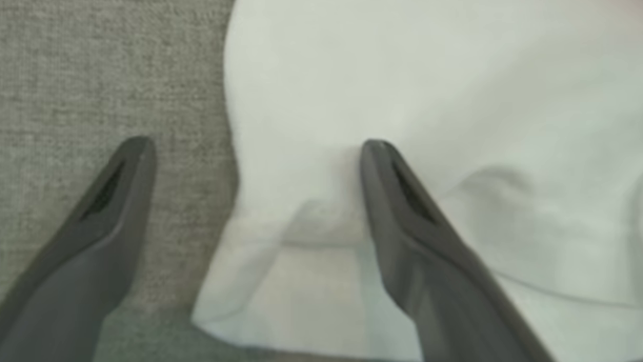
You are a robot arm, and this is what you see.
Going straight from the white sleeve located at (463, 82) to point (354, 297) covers 54 millimeters.
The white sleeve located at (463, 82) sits 121 millimeters from the camera.
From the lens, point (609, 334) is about 125 millimeters away.
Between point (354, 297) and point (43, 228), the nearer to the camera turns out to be point (43, 228).
